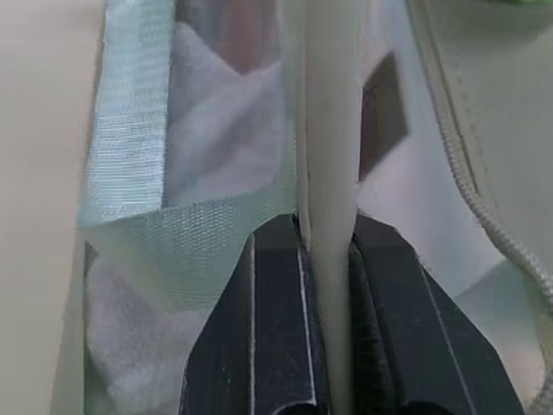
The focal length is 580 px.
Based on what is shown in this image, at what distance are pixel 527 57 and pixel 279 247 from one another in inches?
4.12

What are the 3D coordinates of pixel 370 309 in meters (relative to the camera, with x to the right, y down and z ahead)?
(0.011, 0.012, 0.068)

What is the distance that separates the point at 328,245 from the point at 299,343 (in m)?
0.018

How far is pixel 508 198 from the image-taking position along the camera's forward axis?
12.8 cm

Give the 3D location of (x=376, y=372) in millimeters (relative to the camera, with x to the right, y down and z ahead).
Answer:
(11, 18, 64)

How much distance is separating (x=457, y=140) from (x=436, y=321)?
0.255 feet

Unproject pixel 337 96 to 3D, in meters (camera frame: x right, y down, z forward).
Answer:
(0.008, -0.016, 0.081)

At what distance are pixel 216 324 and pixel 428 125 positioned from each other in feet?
0.290

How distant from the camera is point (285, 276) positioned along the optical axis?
0.230 feet

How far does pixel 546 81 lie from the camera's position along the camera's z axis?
0.475ft

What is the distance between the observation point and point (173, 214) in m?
0.118

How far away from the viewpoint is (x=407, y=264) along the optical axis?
0.239ft

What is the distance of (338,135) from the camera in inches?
3.17

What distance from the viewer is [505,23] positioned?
148mm

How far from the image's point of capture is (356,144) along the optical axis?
0.082 meters

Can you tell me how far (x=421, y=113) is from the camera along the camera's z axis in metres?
0.139
